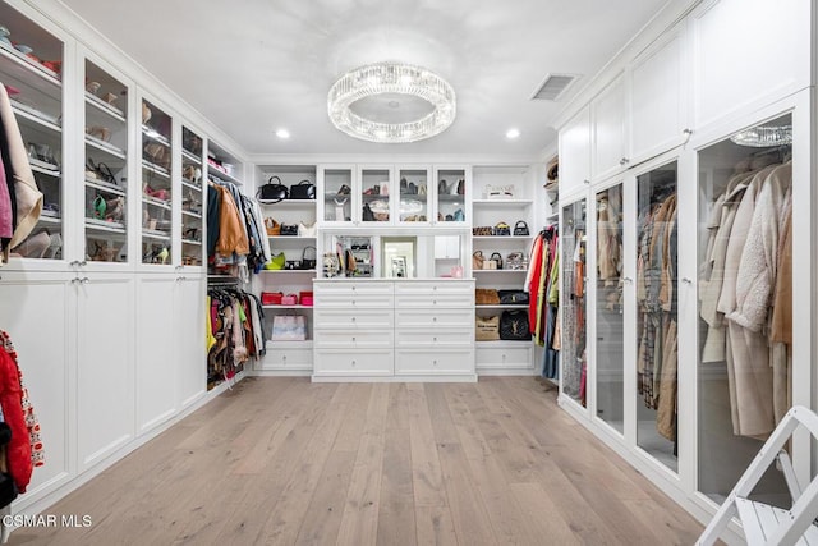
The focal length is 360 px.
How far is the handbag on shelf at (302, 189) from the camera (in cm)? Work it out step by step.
Opposite edges: (289, 189), (316, 189)
Physical size across the view ≈ 31.0 cm
Apparent size = 316 − 289 = 27 px
Depth = focal length × physical size ÷ apparent size = 360 × 31.0 ÷ 27 = 413.3 cm
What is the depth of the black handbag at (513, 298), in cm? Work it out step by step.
Opposite edges: (498, 296), (529, 296)
Physical size across the view ≈ 33.9 cm
Apparent size = 529 − 498 = 31 px
Depth = focal length × physical size ÷ apparent size = 360 × 33.9 ÷ 31 = 393.7 cm
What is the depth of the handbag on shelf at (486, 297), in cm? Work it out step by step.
Opposite edges: (475, 297), (499, 297)
Physical size across the view ≈ 28.3 cm
Apparent size = 499 − 475 = 24 px
Depth = focal length × physical size ÷ apparent size = 360 × 28.3 ÷ 24 = 424.5 cm
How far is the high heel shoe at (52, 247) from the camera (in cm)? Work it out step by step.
Opposite edges: (53, 232), (53, 259)
Physical size across the view ≈ 13.1 cm
Apparent size = 259 − 232 = 27 px
Depth = focal length × physical size ÷ apparent size = 360 × 13.1 ÷ 27 = 174.7 cm
